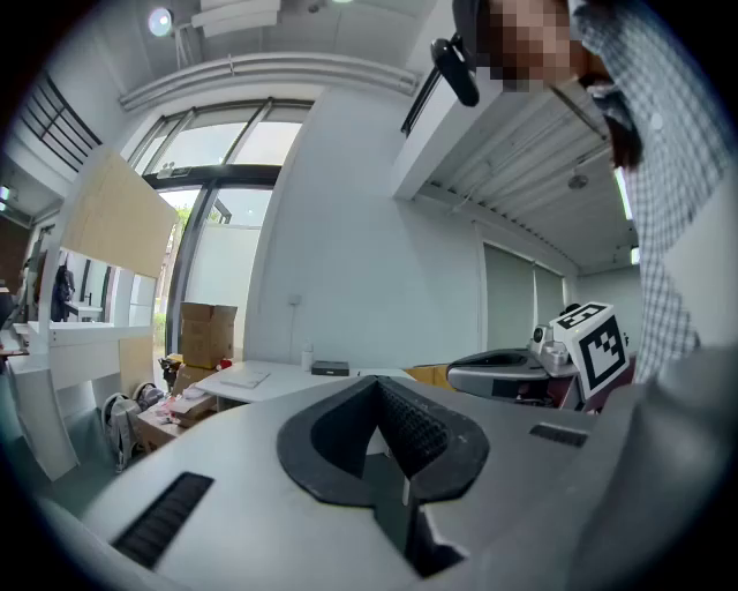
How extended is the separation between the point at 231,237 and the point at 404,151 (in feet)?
6.558

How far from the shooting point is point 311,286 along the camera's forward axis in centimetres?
136.2

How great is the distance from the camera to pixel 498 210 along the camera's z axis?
1957 millimetres

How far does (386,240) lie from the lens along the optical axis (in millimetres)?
1593

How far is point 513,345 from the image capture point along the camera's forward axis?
221.9 cm

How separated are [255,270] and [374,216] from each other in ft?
3.816

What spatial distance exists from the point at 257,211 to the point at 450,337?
102.58 inches

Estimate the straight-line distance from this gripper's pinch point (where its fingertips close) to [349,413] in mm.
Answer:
41

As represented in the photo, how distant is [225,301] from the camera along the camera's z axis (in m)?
1.433

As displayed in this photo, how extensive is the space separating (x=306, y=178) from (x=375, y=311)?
1.443 metres

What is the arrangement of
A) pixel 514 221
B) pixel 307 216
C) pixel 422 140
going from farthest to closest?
pixel 514 221 > pixel 307 216 > pixel 422 140

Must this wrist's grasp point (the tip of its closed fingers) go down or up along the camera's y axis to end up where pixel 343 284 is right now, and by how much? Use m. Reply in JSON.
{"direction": "up", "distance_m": 0.136}

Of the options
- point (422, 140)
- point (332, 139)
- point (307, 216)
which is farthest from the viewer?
point (332, 139)

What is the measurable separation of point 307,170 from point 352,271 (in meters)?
1.158

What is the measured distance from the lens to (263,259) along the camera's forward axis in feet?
4.163

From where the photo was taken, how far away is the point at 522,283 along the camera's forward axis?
2.446 metres

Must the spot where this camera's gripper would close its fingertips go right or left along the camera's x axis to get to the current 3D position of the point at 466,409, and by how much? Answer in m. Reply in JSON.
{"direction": "right", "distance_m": 0.030}

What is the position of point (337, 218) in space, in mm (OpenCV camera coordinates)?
(-311, -688, 1490)

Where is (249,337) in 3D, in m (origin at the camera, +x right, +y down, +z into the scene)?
(-0.945, 0.336, 1.169)

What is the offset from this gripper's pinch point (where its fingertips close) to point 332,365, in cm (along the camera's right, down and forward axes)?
(-26.8, 42.3, 99.3)

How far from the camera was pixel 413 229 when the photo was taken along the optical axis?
169.3 centimetres

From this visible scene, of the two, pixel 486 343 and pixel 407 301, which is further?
pixel 486 343

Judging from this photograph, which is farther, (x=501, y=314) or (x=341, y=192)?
(x=501, y=314)

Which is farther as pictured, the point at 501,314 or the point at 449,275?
the point at 501,314

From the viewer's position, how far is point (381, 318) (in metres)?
1.485

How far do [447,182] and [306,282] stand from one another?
6.014 ft

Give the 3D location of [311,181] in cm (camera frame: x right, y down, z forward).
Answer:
(-57.8, -109.3, 146.7)
